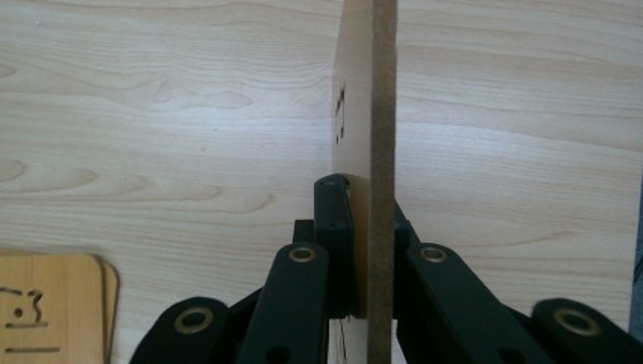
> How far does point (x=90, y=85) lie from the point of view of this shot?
21.5 centimetres.
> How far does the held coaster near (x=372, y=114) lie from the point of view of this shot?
6.3 centimetres.
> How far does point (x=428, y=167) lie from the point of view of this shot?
19.8 centimetres.
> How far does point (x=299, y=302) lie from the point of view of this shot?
6.0 centimetres.
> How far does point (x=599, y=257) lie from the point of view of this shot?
19.2 centimetres.
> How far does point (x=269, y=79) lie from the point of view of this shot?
20.7 centimetres.
